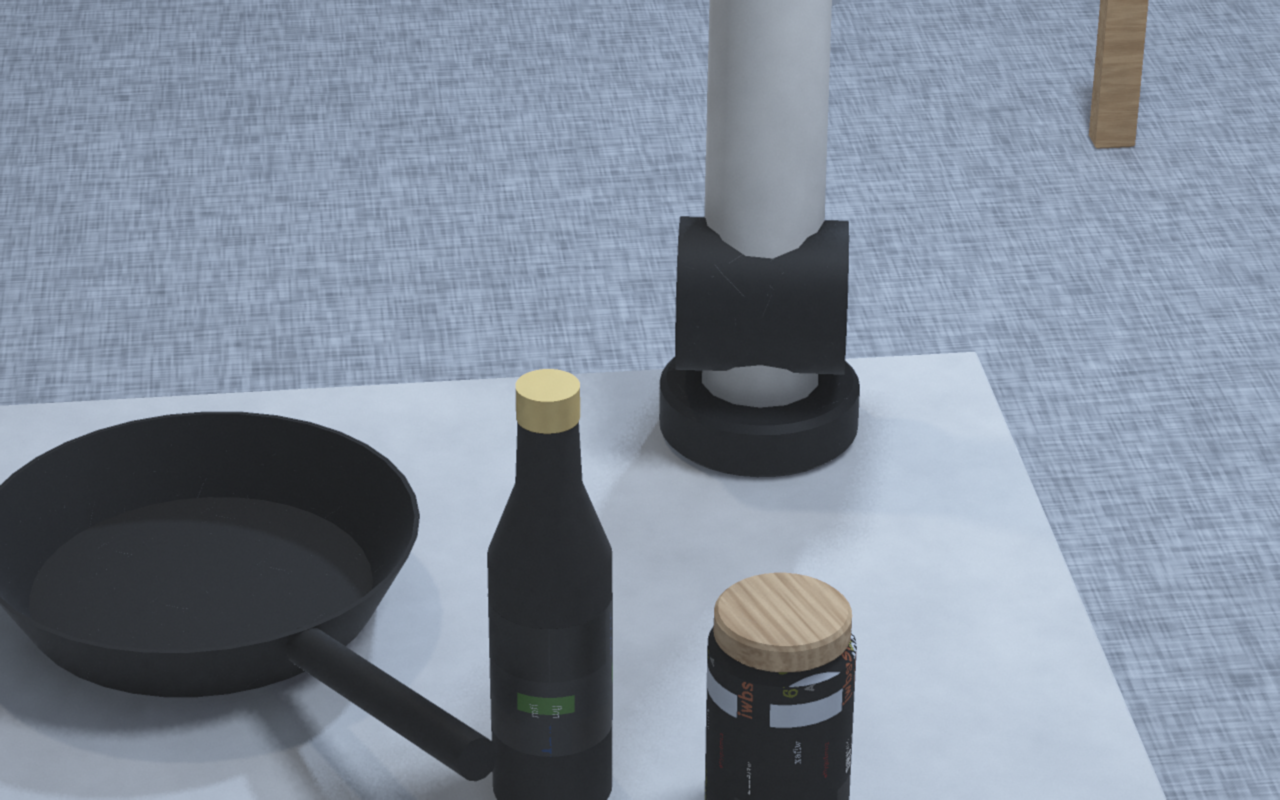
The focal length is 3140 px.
Operator: Along the viewing direction, how far away is the bottle near (550, 611)?
Robot: Approx. 1.48 m.
Operator: Can you measure the point at (773, 43) to the jar near (780, 691)?
Robot: Approx. 0.44 m.
Operator: Relative to the camera, is the pan near (219, 563) nearer than the jar near (780, 691)?
Robot: No.
